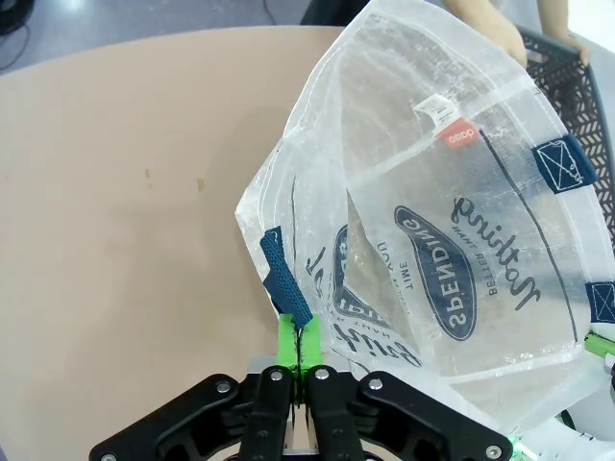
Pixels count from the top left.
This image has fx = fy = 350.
The camera sees point (x=515, y=196) at a depth of 216 millimetres.
The actual distance between point (x=184, y=378) and point (x=543, y=172) is close to 379 millimetres.
Point (x=404, y=216) and point (x=175, y=272) sit about 234 millimetres from each other.
Looking through the camera, point (x=184, y=378) is about 341 millimetres away.
In this image, the depth of point (x=543, y=172) is roughly 186 millimetres.
In the real scene, point (x=17, y=301) and point (x=489, y=336) are separated by 504 millimetres, point to point.
From where the picture was taken, point (x=489, y=336) is about 287 millimetres away.
The range from the camera to point (x=175, y=272) is 344 millimetres.
